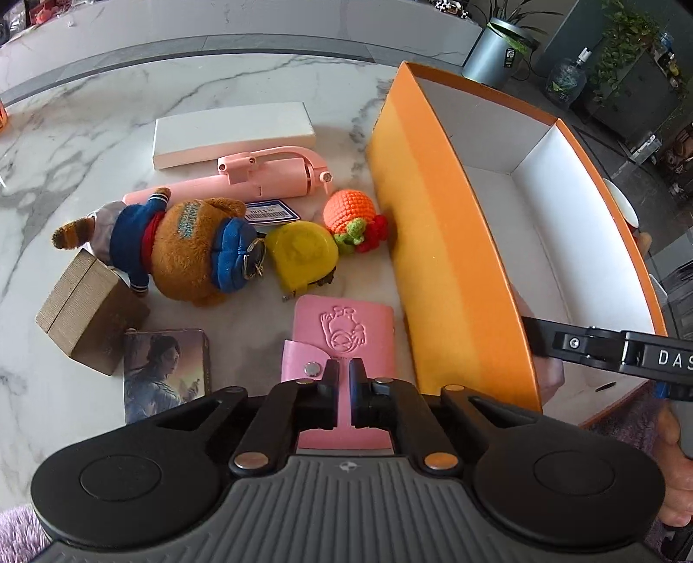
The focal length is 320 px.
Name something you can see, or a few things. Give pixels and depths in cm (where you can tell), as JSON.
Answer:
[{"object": "brown box", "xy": [87, 312], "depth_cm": 14.0}, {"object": "marble desk", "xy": [87, 129]}, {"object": "bear toy", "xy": [190, 251], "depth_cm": 17.8}, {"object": "orange box", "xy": [446, 243], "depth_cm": 18.9}, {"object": "pink wallet", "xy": [342, 341]}, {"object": "picture card", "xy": [167, 372], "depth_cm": 17.2}]

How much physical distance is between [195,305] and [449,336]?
174mm

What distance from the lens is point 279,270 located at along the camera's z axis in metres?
0.225

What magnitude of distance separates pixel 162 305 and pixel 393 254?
0.618ft

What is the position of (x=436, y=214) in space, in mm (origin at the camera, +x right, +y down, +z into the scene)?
(58, -48, 199)

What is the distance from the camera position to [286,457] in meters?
0.062

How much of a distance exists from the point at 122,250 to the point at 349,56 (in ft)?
4.854

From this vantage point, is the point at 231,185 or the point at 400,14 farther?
the point at 400,14

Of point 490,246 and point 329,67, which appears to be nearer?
point 490,246

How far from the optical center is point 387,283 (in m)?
0.264

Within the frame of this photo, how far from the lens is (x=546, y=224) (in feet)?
1.089

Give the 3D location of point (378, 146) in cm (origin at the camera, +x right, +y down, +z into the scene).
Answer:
(3.0, -13.9, 29.1)

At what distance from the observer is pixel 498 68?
1259mm

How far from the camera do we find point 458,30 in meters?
1.259

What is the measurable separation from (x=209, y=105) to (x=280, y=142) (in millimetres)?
133

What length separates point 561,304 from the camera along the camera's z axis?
30.9 centimetres

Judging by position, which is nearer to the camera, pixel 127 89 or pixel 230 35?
pixel 127 89

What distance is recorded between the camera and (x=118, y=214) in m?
0.171
